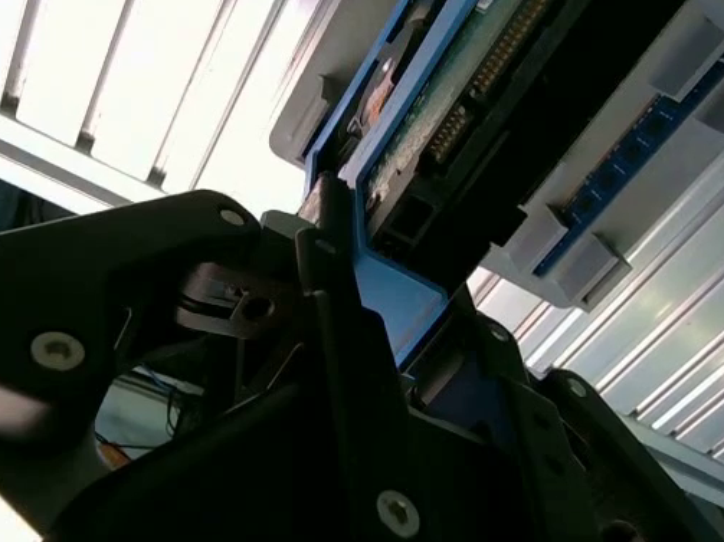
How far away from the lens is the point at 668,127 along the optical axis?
0.880ft

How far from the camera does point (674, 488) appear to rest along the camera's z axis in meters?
0.105

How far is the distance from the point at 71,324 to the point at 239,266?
1.53 inches

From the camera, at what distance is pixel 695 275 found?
0.347 meters

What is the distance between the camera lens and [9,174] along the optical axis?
0.979ft

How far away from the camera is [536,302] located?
0.354m

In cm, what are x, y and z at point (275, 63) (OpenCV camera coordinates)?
(-4.2, -10.1, 27.7)

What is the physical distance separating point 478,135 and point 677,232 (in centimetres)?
26.5

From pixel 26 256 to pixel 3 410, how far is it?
0.084ft

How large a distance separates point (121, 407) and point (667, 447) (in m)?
1.193

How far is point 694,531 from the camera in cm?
9.5

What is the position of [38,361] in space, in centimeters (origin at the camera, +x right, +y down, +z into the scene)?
(-3.9, 1.1, 6.7)

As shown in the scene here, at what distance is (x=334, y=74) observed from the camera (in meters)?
0.274

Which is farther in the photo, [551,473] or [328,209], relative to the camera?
[328,209]

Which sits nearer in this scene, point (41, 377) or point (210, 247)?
point (41, 377)

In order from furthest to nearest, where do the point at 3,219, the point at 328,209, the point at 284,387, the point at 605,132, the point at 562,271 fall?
the point at 3,219 > the point at 562,271 > the point at 605,132 > the point at 328,209 > the point at 284,387

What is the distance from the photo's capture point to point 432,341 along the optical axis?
0.136m

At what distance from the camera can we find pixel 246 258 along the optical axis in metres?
0.111

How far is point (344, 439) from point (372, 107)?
0.487 ft

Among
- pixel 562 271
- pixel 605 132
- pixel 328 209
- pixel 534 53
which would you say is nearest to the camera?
pixel 534 53

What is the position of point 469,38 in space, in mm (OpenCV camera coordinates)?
(23, -51, 125)

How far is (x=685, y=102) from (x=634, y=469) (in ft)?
0.713

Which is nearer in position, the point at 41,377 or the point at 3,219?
the point at 41,377
